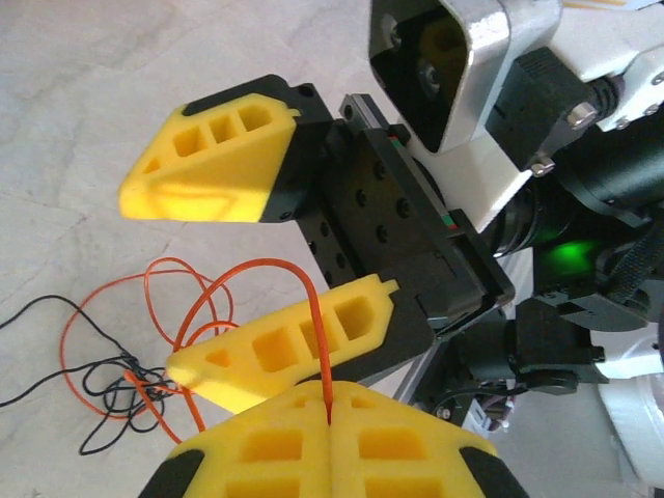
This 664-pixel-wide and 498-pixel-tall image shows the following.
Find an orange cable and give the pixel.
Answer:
(319,324)

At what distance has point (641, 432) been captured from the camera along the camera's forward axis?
0.64 metres

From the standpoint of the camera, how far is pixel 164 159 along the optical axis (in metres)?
0.13

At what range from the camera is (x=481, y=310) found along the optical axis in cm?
12.5

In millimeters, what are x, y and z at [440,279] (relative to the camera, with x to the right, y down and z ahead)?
(32, 8, 115)

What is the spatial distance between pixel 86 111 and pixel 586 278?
1.042ft

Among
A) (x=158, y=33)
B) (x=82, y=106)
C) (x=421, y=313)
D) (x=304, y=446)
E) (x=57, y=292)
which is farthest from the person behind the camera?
(x=158, y=33)

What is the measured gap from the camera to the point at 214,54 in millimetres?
352

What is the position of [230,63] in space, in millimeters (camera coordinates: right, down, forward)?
(-85, -166, 361)

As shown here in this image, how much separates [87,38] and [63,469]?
11.02 inches

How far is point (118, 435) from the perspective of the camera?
242 mm

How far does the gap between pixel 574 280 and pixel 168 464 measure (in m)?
0.20

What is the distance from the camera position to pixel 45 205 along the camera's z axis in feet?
0.81

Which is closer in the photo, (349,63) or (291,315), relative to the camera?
(291,315)

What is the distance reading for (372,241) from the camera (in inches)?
5.80

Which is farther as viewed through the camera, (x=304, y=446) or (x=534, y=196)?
(x=534, y=196)

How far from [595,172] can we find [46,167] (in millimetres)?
292

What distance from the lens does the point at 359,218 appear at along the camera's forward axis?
151 millimetres
